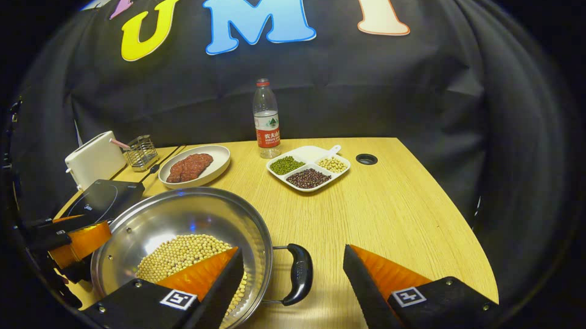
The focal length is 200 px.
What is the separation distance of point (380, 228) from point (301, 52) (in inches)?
20.89

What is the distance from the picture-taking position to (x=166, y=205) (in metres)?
0.27

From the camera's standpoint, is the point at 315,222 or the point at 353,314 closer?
the point at 353,314

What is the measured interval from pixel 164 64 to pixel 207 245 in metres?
0.67

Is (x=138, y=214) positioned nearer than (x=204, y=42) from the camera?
Yes

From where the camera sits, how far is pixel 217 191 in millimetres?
278

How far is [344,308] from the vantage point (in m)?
0.16

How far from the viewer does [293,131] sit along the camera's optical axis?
23.59 inches

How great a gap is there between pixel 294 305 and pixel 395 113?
59.3 centimetres

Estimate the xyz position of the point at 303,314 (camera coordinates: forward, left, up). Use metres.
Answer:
(0.157, -0.013, -0.193)

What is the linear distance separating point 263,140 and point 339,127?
24.3cm

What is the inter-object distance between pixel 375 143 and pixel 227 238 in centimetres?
48.2

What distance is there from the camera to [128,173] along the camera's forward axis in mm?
491

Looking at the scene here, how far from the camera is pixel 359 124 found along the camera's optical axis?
1.849 ft

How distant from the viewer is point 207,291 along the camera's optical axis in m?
0.08

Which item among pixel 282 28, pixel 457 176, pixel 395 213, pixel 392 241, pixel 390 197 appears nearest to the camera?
pixel 392 241

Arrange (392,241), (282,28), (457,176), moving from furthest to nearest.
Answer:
1. (457,176)
2. (282,28)
3. (392,241)

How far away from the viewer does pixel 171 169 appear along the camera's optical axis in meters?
0.46

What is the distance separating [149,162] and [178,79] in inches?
13.07

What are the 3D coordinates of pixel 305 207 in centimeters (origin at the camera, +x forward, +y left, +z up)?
(33.3, -2.2, -8.6)

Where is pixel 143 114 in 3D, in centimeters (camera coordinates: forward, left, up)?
(56.8, 57.9, 22.8)

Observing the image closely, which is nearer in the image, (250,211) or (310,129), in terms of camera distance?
(250,211)

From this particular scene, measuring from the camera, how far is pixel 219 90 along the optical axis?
1.796 feet
